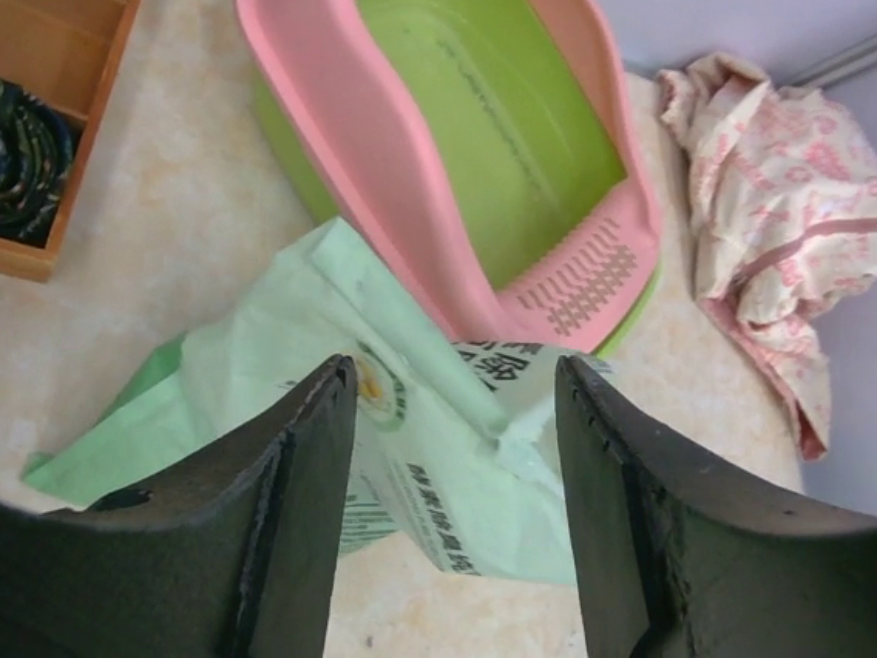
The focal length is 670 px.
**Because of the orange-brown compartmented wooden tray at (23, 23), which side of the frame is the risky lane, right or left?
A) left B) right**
A)

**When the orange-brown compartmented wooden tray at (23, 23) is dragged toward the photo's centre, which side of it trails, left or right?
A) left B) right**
A)

